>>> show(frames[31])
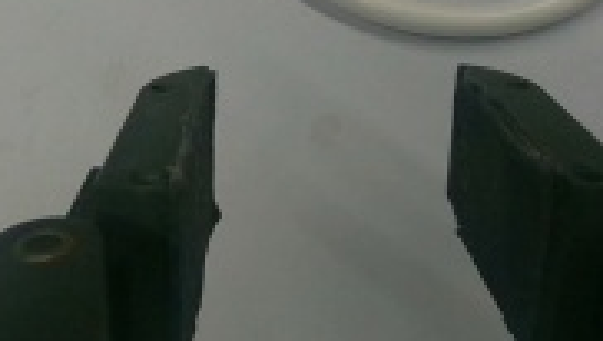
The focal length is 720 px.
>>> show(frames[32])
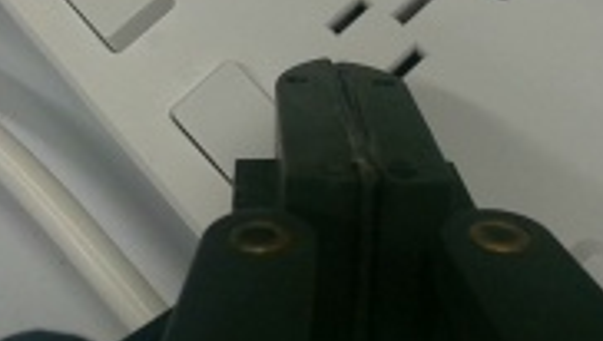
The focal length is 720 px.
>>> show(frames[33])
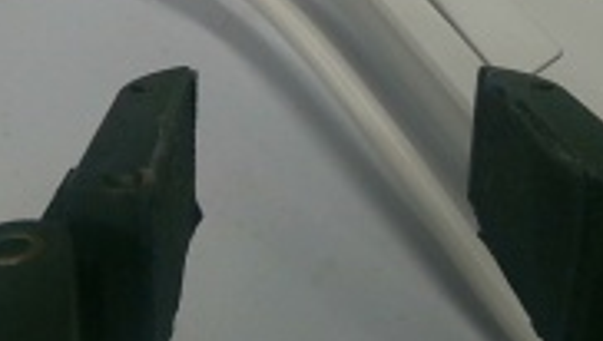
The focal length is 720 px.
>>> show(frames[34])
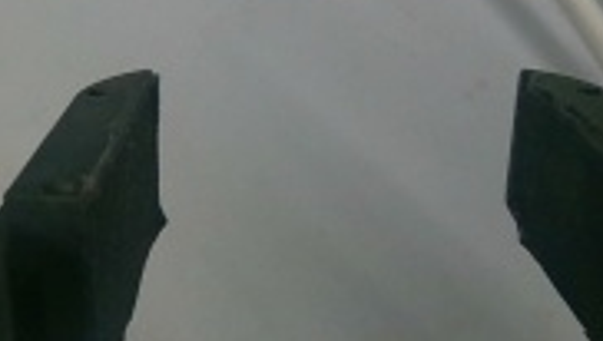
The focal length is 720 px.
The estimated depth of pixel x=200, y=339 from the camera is 164 millimetres.
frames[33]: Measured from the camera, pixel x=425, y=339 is 159 millimetres away.
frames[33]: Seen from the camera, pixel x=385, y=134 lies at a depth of 153 millimetres.
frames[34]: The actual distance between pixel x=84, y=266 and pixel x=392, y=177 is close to 110 millimetres.
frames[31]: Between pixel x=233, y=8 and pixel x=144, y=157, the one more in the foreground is pixel x=144, y=157.
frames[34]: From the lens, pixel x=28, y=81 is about 184 millimetres away.
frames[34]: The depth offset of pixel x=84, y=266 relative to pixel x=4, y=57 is -116 millimetres.
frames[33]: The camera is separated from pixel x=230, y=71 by 181 millimetres.
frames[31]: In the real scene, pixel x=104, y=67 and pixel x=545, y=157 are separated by 107 millimetres, point to point.
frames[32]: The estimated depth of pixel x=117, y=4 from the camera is 121 millimetres.
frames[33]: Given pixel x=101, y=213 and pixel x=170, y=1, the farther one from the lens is pixel x=170, y=1.
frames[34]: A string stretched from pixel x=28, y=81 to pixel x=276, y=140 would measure 68 millimetres.
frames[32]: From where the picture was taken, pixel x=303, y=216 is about 78 millimetres away.
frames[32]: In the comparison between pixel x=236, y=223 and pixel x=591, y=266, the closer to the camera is pixel x=236, y=223.
